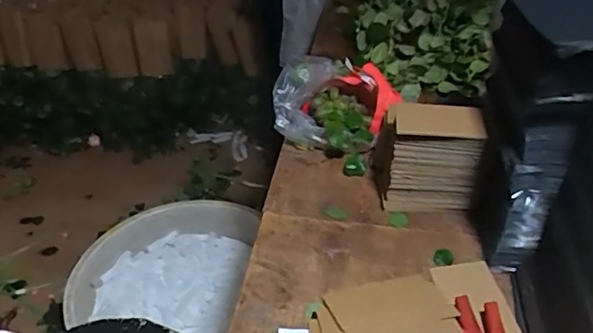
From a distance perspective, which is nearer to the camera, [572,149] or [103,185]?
[572,149]

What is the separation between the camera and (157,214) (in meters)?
1.505

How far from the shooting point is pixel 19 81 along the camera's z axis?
2.339 meters

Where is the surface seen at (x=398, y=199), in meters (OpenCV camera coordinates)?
(0.155, 0.050, 0.805)

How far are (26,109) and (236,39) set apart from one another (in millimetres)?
936

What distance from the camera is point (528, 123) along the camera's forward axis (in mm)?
591

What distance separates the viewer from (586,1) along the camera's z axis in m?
0.666

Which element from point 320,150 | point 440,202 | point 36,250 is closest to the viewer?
point 440,202

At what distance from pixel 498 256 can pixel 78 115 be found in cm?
190.7

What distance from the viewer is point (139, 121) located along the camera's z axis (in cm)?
241.5

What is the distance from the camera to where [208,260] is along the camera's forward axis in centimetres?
144.7

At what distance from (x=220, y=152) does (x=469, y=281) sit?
1.763 metres

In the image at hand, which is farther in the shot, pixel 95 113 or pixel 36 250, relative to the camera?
pixel 95 113

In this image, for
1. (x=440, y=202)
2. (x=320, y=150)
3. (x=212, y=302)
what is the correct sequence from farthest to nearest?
(x=212, y=302) > (x=320, y=150) > (x=440, y=202)

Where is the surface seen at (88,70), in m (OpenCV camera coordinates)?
(-0.890, -0.409, 2.278)

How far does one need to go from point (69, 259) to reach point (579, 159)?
5.591ft

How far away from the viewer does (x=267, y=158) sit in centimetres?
213.7

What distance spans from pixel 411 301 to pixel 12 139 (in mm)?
2174

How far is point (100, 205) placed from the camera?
2.103 meters

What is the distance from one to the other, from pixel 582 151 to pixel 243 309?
433 millimetres

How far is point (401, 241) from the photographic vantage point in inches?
29.70

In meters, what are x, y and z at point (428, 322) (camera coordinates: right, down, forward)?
(0.152, 0.180, 0.613)

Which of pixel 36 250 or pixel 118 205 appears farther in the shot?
pixel 118 205
